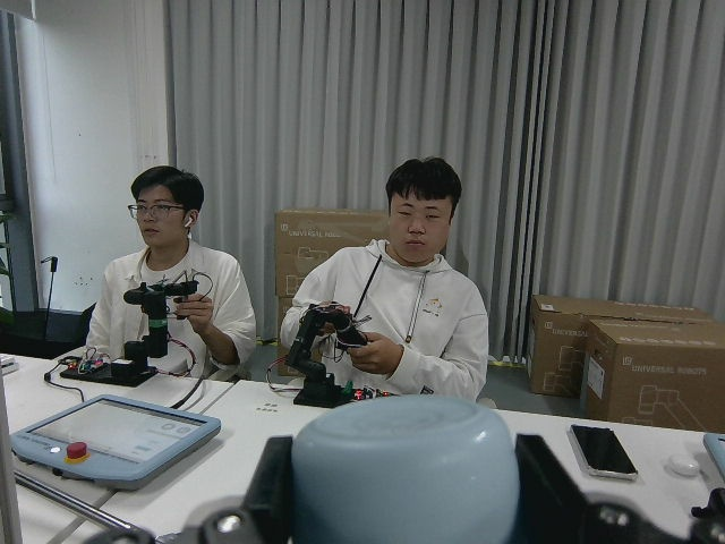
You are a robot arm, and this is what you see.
(1) Point (x=512, y=76) or point (x=339, y=376), farther from camera?
Solution: Point (x=512, y=76)
(2) Please estimate how far point (x=339, y=376) lies from point (x=75, y=92). Answer in meters. No need to be exact.
Solution: 3.2 m
(3) I need to know: is point (x=634, y=393) over 6 m from the camera? Answer yes or no.
Solution: No
(4) What's the depth to point (x=333, y=241)? Answer in meters. No need to be exact.
Solution: 3.0 m
